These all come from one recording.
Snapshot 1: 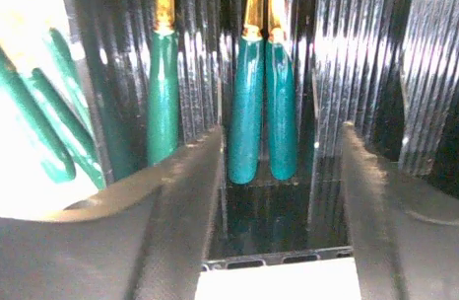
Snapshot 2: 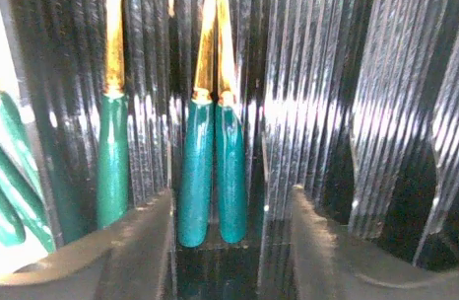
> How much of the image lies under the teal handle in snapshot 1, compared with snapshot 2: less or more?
more
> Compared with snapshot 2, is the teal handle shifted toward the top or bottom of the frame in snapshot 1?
top
